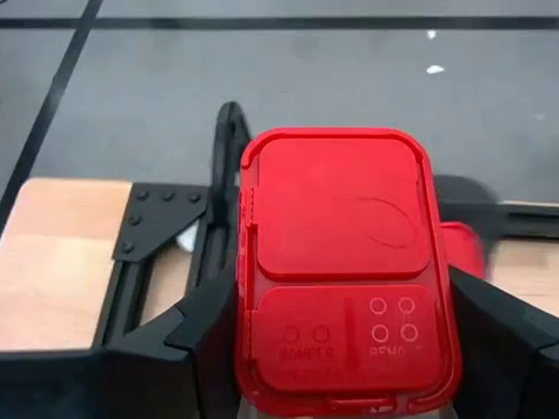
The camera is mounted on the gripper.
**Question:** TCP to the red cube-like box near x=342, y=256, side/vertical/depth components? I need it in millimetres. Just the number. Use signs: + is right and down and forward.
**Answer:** +0, -18, -21

